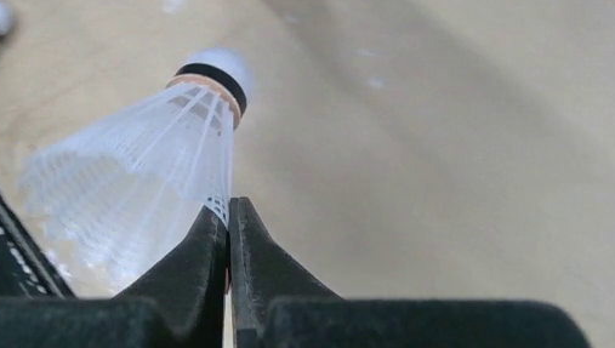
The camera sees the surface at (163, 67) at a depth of 34.7 cm.
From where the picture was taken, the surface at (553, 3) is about 34.1 cm away.
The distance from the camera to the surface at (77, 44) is 35.5 cm.
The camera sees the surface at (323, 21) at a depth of 34.7 cm.
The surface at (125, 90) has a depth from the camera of 34.6 cm.
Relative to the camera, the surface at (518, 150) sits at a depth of 32.5 cm.
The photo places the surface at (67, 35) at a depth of 35.6 cm.
